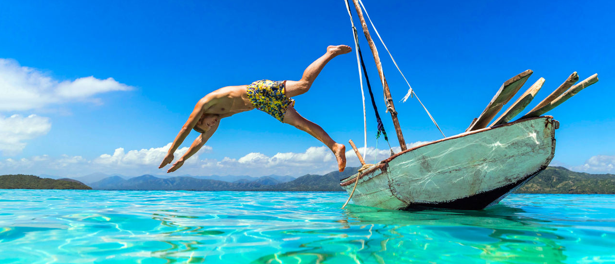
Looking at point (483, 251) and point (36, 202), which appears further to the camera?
point (36, 202)

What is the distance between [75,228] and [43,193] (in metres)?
17.8

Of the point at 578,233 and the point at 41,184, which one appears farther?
the point at 41,184

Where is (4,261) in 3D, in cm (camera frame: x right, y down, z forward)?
(-251, 107, 258)

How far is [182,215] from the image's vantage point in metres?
5.69

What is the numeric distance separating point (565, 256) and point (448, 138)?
2.47 m

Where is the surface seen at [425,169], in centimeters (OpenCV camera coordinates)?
(205, 65, 541)

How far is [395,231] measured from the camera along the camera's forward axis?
12.6 feet

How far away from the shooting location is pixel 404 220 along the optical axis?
4.72 meters

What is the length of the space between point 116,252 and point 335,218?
11.0 ft

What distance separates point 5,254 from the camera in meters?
2.79

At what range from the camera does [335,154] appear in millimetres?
5723

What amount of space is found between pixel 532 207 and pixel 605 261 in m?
7.10

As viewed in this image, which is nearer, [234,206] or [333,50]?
[333,50]

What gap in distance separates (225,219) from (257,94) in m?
2.27

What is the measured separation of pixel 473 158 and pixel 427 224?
5.42ft

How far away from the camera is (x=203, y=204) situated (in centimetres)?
892

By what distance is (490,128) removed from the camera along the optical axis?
16.1 feet

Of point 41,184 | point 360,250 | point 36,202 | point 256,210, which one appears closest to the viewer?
point 360,250

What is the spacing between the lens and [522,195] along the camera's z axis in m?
19.8

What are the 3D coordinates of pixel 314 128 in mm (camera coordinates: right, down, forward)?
(128, -71, 5957)

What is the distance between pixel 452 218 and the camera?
491 centimetres

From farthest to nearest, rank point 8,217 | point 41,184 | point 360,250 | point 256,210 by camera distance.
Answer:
point 41,184 → point 256,210 → point 8,217 → point 360,250
